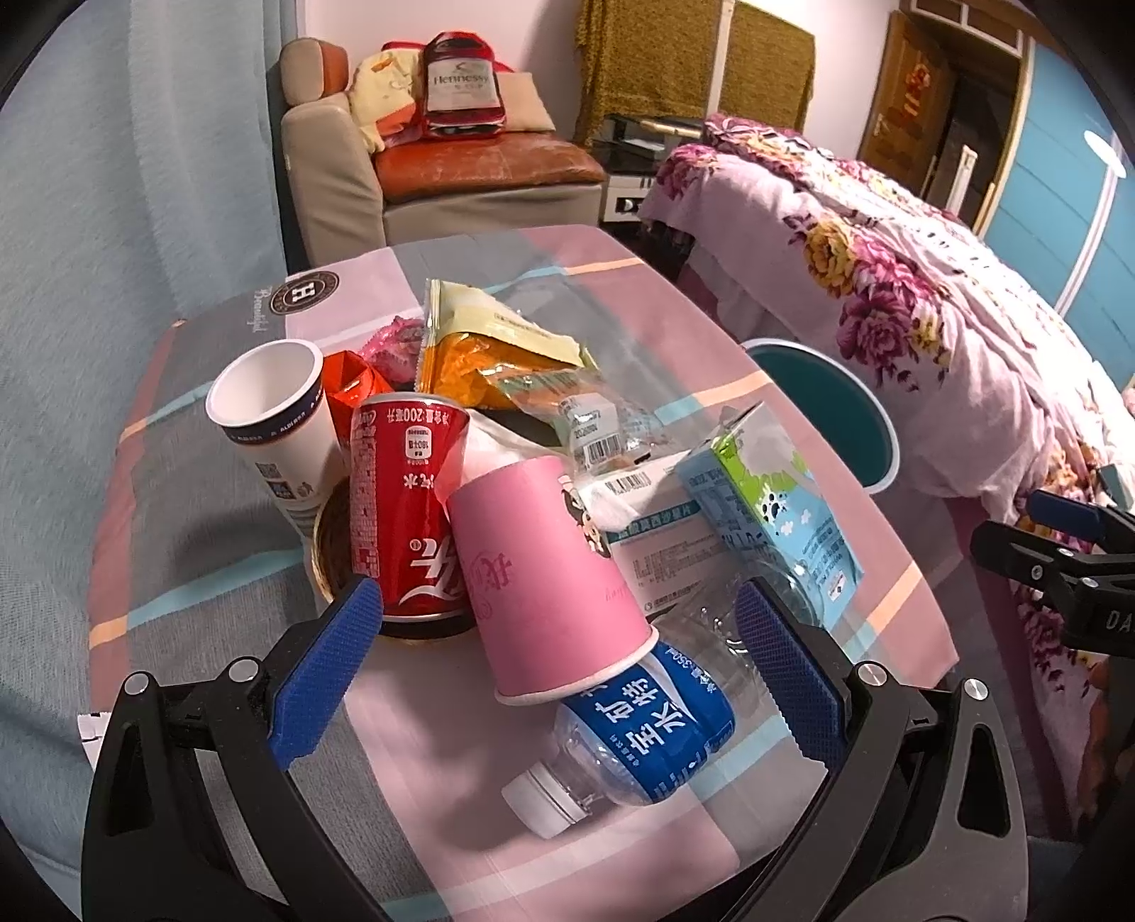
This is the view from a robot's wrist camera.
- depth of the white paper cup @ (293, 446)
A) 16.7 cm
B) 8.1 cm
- A
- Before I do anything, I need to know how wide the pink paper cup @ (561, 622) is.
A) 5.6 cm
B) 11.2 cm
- A
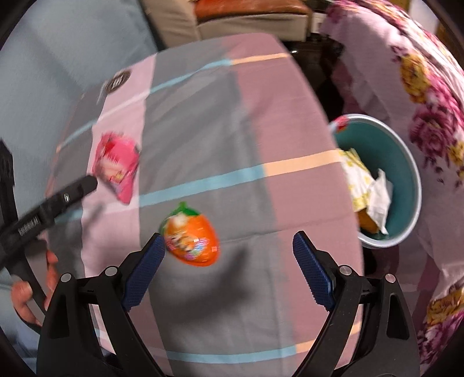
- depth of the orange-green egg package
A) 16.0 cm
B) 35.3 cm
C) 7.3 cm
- A
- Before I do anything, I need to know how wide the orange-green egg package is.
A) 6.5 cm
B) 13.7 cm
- A
